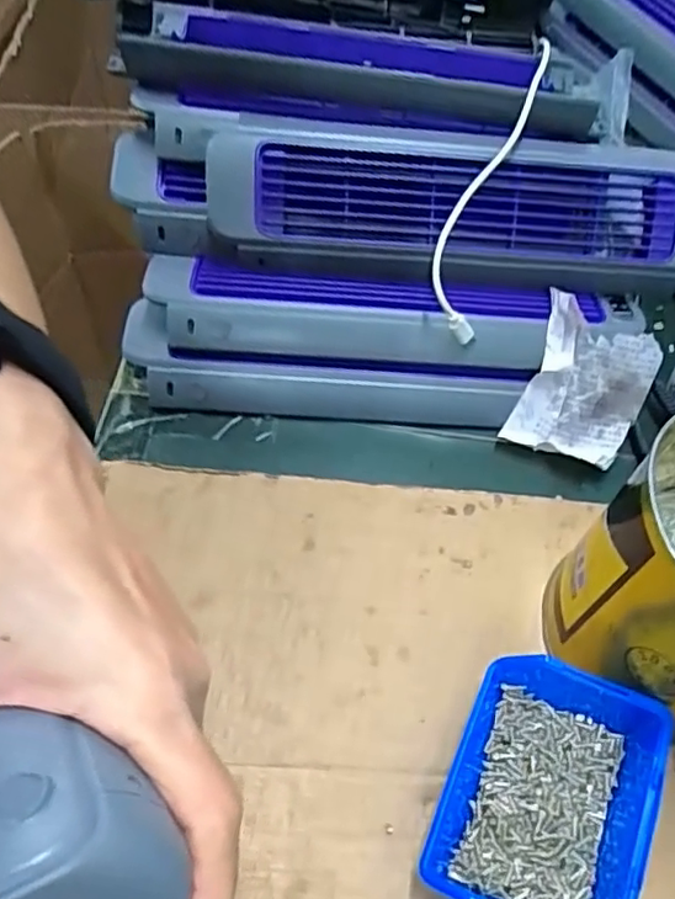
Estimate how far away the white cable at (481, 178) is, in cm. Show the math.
Opposite edges: (541, 37), (458, 343)
Real span ≈ 18.0 cm
Span in the image = √((541 − 458)² + (343 − 37)²) = 317 px
Focal length ≈ 710 px
Depth = focal length × real span / span in the image = 710 × 18.0 / 317 = 40.3 cm
